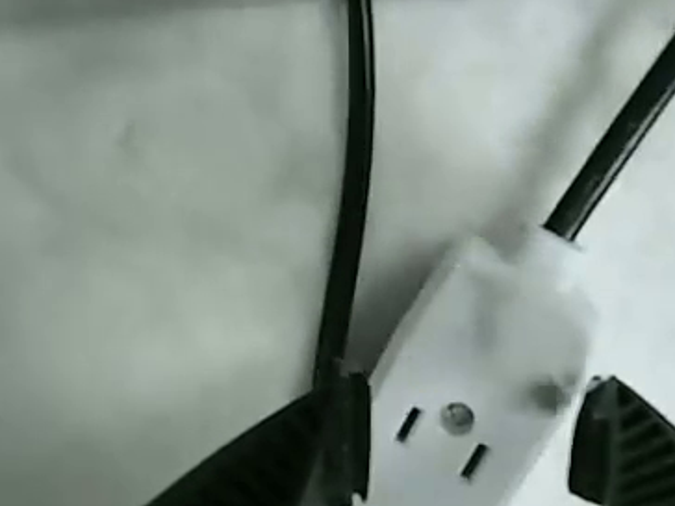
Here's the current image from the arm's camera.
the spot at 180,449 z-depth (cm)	16.1
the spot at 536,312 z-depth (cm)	12.7
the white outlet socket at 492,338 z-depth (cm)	12.9
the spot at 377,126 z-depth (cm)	14.4
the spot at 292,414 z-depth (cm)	12.5
